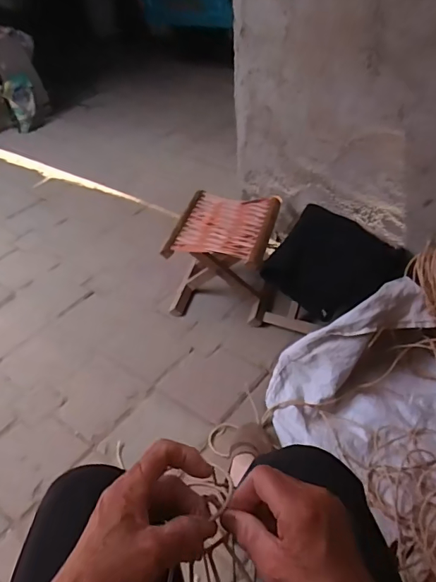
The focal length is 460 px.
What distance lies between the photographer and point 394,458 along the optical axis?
949mm

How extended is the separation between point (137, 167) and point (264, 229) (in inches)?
49.88

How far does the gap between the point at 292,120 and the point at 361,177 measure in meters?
0.241

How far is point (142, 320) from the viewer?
1336mm

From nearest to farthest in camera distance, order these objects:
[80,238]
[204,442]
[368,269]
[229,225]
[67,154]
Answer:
[204,442]
[368,269]
[229,225]
[80,238]
[67,154]

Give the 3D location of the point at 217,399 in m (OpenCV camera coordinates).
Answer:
(-0.001, 0.263, 1.106)

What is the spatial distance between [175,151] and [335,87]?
1.504 meters

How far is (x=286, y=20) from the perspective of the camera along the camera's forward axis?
1.083 metres

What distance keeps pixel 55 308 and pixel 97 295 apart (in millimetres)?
132

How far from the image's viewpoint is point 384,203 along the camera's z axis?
1.215m

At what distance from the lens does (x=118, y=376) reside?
1.180 meters

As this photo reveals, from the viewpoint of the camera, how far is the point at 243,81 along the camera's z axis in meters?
1.252

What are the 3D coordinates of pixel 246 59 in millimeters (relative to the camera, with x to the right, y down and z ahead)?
(76, -612, 1207)

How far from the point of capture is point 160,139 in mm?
2623

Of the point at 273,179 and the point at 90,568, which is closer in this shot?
the point at 90,568

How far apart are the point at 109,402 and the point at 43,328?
0.365m

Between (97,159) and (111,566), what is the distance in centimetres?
226.6

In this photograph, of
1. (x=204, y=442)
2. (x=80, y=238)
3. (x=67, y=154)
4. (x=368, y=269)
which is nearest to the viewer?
(x=204, y=442)

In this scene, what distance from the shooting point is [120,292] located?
1446mm

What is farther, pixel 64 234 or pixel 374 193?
pixel 64 234

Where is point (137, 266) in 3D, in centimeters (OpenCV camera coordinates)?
(-27.2, -8.2, 153.6)

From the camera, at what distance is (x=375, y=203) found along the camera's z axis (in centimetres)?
123.0

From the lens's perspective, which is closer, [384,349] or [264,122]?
[384,349]
